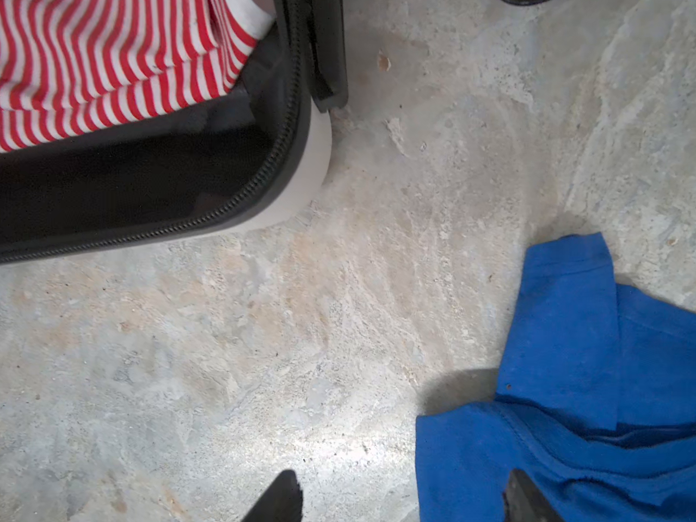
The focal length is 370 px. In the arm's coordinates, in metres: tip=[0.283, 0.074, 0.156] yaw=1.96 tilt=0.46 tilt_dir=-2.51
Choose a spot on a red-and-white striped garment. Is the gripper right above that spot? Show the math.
Red-and-white striped garment: pixel (59, 33)
Where the gripper would land: (416, 357)
Gap right in the image: about -0.192 m
Gap up in the image: about 0.177 m
Image right, in the arm's axes = (cos(yaw), sin(yaw)) = (cos(1.96), sin(1.96)) = (-0.379, 0.925)
Image up, in the arm's axes = (-sin(yaw), cos(yaw)) = (-0.925, -0.379)
Move = gap right * image right + gap up * image up = -0.192 * (-0.379, 0.925) + 0.177 * (-0.925, -0.379) = (-0.091, -0.245) m
Goal = tip + move = (0.283, 0.074) + (-0.091, -0.245) = (0.192, -0.171) m
Length of the move = sqrt((-0.091)^2 + (-0.245)^2) = 0.261 m
Lined up (within 0.02 m)? 0.261 >= 0.02, so no
